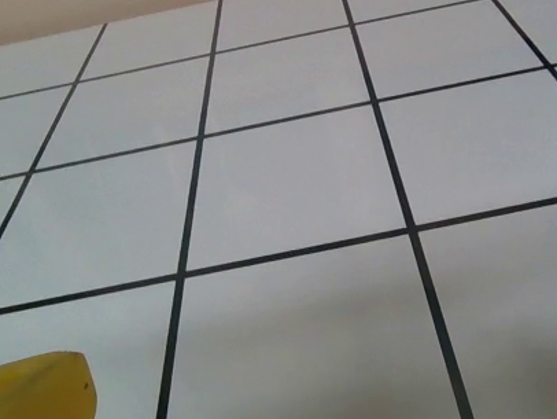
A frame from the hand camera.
Q: After going 3 centimeters forward, am I still short of the tile @ (312, 389)?
A: Yep.
Q: Is the tile @ (312, 389) positioned to the left or right of the gripper in this frame?
A: left
Q: Determine the vertical component, in the gripper camera image, of the tile @ (312, 389)'s offset from the gripper's pointing line. Report lengths in centimetres. Number only. Positive means up.
A: -7.2
